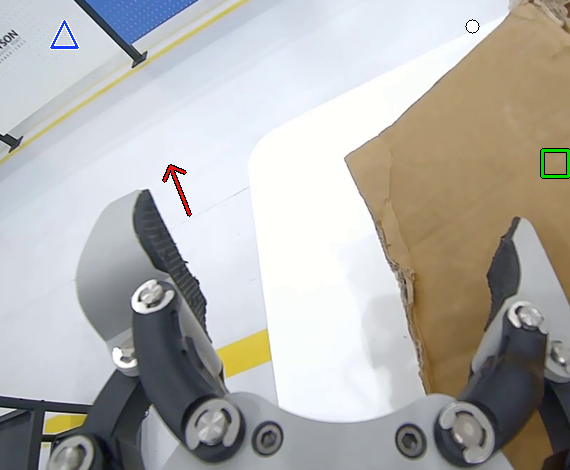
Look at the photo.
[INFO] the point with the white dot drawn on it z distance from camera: 122 centimeters
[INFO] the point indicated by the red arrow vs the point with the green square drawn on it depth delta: 167 centimeters
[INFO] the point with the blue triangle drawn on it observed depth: 252 centimeters
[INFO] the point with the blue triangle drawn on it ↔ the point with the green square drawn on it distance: 330 centimeters
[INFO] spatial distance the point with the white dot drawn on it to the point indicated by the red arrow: 154 centimeters
